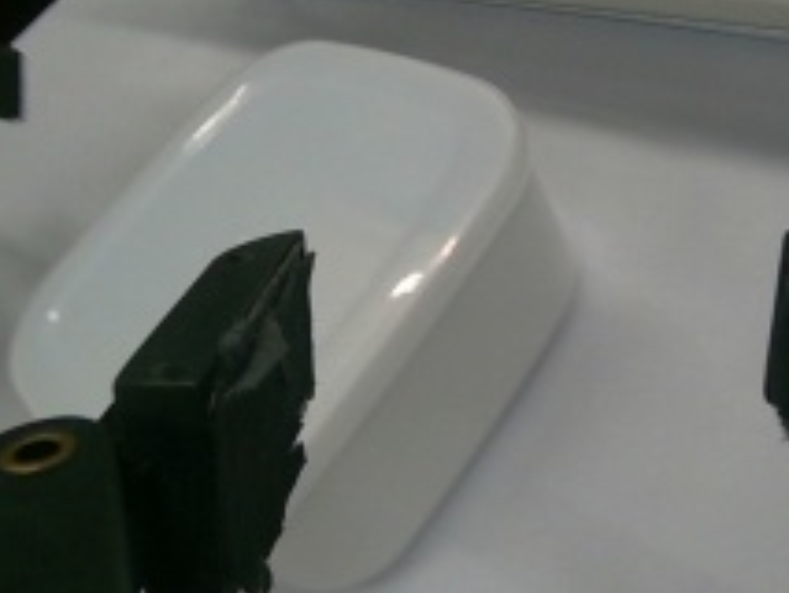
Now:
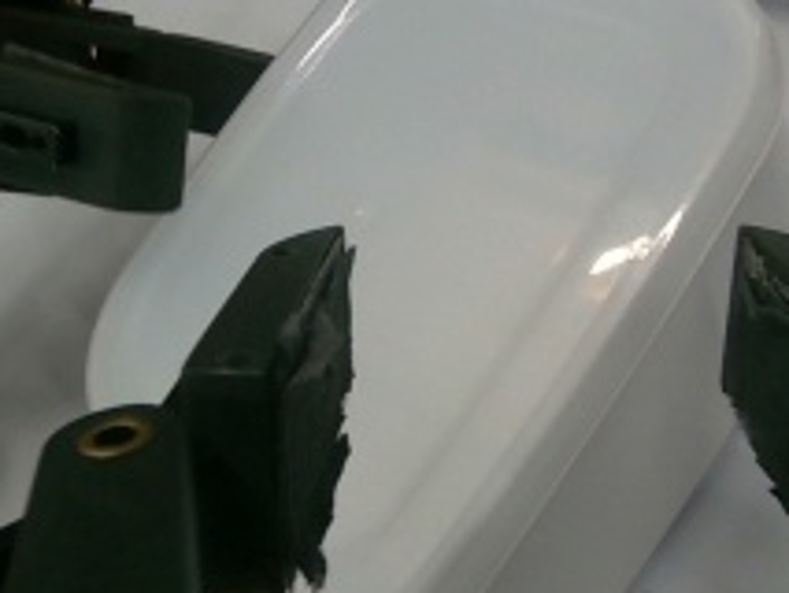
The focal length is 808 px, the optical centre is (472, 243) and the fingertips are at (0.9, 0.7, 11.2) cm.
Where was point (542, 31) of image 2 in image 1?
[379, 121]
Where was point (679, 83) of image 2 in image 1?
[459, 161]
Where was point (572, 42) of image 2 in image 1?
[397, 130]
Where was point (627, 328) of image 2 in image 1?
[402, 333]
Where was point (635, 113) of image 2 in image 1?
[430, 181]
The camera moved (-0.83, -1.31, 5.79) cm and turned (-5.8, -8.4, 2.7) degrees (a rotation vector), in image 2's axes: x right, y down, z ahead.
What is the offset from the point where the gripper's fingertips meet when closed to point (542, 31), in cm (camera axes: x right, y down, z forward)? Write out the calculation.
In image 1: (379, 121)
Lens distortion: small
With the camera's turn undone = (379, 121) rotated by (5.8, 8.4, -2.7) degrees = (490, 39)
Shift in x = 490 - 542 = -52 px
Pixels from centre = 490 - 472 = 18 px
Depth = (focal length * move right - pixels from centre * move ahead) / shift = (808 * (-0.83) - 18 * 5.79) / (-52) = (-670.64 - 104.22) / (-52) = -774.86 / (-52) = 14.9 cm
Right of the camera = (x - centre x) * depth / focal length = (542 - 472) * 14.9 / 808 = 1.3 cm
Down from the camera = (y - centre y) * depth / focal length = (31 - 243) * 14.9 / 808 = -3.9 cm
Offset = (right, down, depth) - fingertips = (1.3, -3.9, 14.9) - (0.9, 0.7, 11.2) = (0.4, -4.6, 3.7) cm
Would closing now pinch that exact spot? no
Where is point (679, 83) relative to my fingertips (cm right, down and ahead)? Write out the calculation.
In image 1: (459, 161)
Lens distortion: small
With the camera's turn undone = (459, 161) rotated by (5.8, 8.4, -2.7) degrees = (573, 74)
Shift in x = 573 - 679 = -106 px
Pixels from centre = 573 - 472 = 101 px
Depth = (focal length * move right - pixels from centre * move ahead) / shift = (808 * (-0.83) - 101 * 5.79) / (-106) = (-670.64 - 584.79) / (-106) = -1255.43 / (-106) = 11.8 cm
Right of the camera = (x - centre x) * depth / focal length = (679 - 472) * 11.8 / 808 = 3.0 cm
Down from the camera = (y - centre y) * depth / focal length = (83 - 243) * 11.8 / 808 = -2.3 cm
Offset = (right, down, depth) - fingertips = (3.0, -2.3, 11.8) - (0.9, 0.7, 11.2) = (2.1, -3.0, 0.6) cm
Would closing now pinch that exact spot? no
